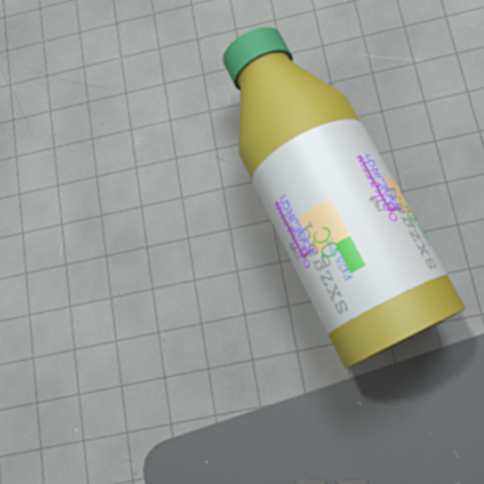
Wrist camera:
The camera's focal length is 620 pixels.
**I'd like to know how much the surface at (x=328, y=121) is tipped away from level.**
about 27°

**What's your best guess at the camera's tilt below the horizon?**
about 74°

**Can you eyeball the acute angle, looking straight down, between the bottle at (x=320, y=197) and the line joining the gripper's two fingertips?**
about 64°

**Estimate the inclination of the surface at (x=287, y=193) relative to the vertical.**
about 53°

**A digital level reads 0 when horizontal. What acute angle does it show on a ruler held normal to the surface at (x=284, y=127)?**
about 79°

